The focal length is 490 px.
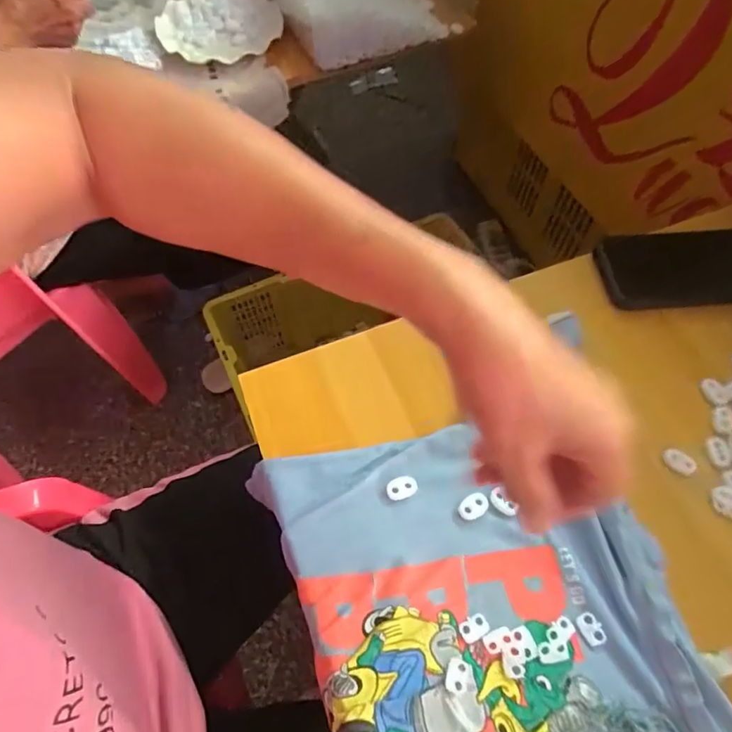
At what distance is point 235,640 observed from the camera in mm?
474

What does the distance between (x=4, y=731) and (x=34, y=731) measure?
12 millimetres

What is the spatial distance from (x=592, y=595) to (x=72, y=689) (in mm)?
303

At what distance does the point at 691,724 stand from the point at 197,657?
397mm

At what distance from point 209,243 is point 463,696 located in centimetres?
31.0

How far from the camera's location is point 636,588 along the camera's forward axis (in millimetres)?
327

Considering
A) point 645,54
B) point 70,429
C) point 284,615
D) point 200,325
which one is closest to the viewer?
point 645,54

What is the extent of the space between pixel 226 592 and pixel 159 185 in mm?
397

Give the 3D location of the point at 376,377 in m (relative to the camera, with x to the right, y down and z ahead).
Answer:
(0.009, 0.011, 0.460)

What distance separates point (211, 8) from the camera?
2.437 ft

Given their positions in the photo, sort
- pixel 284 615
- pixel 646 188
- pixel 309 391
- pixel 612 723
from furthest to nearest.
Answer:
pixel 284 615
pixel 646 188
pixel 309 391
pixel 612 723

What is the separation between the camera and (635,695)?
30.6cm

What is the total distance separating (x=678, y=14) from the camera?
577mm

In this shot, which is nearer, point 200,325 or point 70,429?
point 70,429

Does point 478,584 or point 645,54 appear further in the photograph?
point 645,54

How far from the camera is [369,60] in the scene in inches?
28.87

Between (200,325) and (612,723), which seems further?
(200,325)

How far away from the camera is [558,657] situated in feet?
1.042

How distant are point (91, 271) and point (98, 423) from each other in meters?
0.368

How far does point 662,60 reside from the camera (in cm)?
61.7

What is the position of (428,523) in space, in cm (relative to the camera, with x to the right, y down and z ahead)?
(4.5, 11.5, 36.1)

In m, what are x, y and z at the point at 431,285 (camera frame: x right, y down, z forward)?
(0.028, -0.036, 0.219)

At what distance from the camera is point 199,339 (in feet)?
3.639
